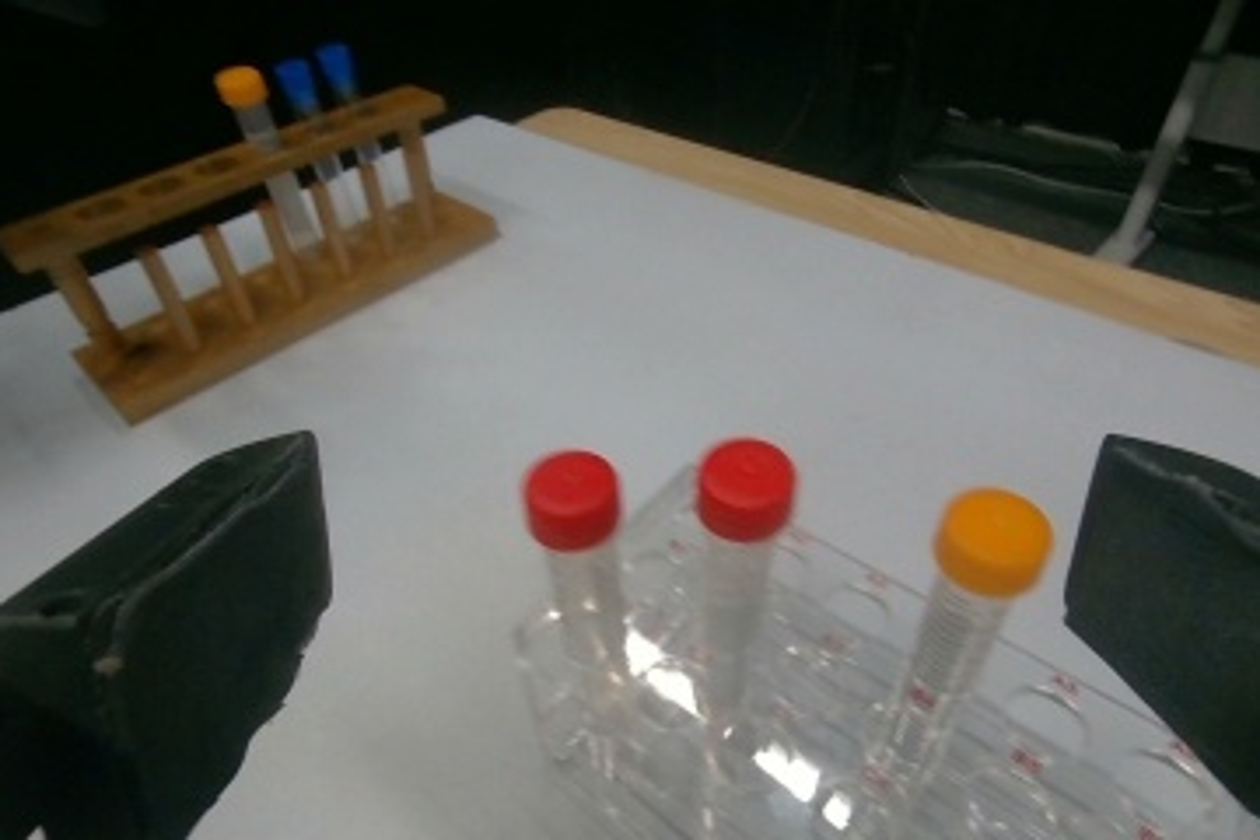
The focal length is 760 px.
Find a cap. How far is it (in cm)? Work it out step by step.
Pixel: (992, 544)
Edges: (974, 593), (1011, 494)
Size in the image = sqrt((1011 - 974)^2 + (593 - 494)^2) = 106 px
True size: about 2.2 cm
Depth = focal length * true size / size in the image = 760 * 2.2 / 106 = 15.8 cm
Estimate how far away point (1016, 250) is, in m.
0.486
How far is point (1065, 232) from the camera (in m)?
1.643
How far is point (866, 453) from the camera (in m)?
0.335
